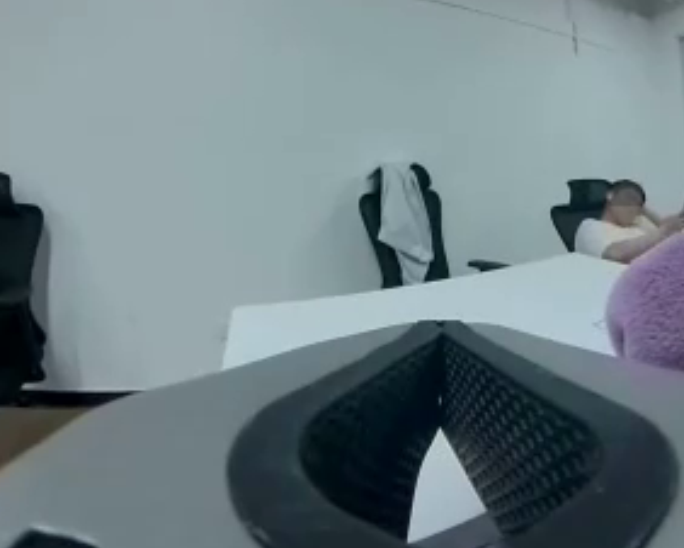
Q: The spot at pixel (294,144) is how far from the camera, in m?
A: 1.71 meters
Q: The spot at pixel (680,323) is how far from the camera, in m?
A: 0.10 meters
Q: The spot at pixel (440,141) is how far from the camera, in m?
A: 1.88 meters
